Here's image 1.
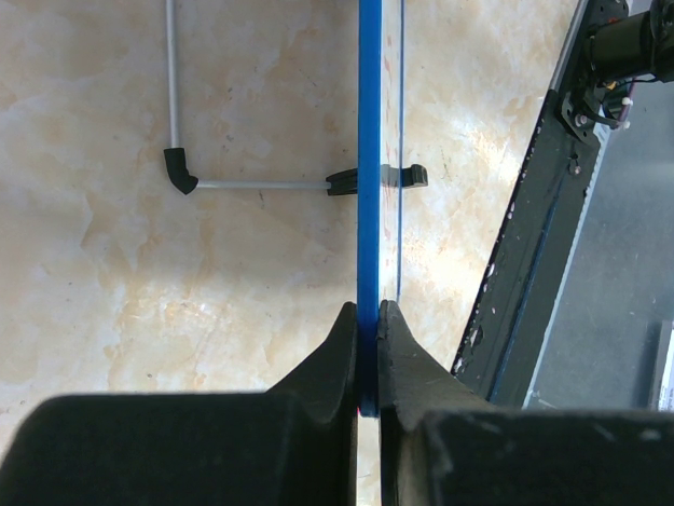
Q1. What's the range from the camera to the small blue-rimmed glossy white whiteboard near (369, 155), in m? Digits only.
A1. 0.125

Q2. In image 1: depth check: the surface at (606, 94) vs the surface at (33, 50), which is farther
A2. surface at (606, 94)

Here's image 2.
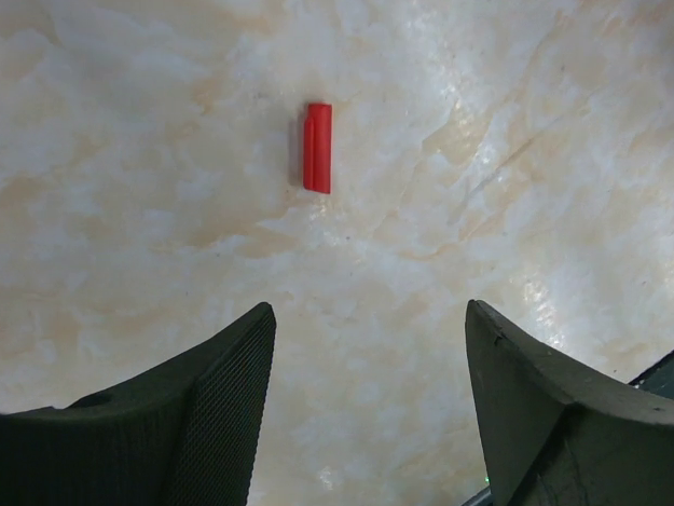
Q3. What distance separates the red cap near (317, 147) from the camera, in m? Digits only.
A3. 0.215

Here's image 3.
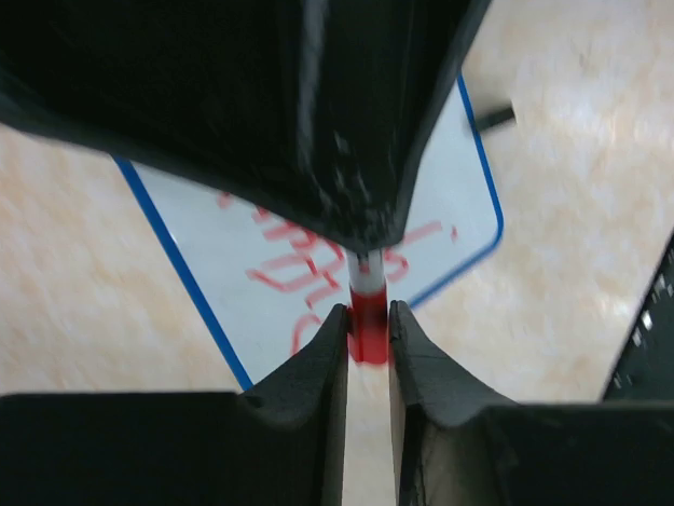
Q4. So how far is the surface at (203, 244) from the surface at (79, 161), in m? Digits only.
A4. 0.282

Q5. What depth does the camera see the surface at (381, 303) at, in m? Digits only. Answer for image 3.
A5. 0.138

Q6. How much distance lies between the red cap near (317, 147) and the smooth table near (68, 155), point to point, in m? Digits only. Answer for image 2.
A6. 0.103

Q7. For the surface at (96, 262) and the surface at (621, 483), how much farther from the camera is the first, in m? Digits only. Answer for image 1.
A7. 0.219

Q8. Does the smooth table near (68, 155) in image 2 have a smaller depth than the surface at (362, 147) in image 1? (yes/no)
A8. no

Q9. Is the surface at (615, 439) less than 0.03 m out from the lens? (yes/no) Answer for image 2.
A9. no

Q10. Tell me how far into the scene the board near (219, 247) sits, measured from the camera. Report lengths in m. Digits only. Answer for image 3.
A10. 0.235

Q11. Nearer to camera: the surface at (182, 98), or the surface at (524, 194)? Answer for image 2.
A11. surface at (182, 98)

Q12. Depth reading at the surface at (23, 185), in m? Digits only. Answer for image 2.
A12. 0.199

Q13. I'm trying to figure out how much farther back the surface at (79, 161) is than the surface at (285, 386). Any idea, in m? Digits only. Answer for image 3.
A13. 0.358

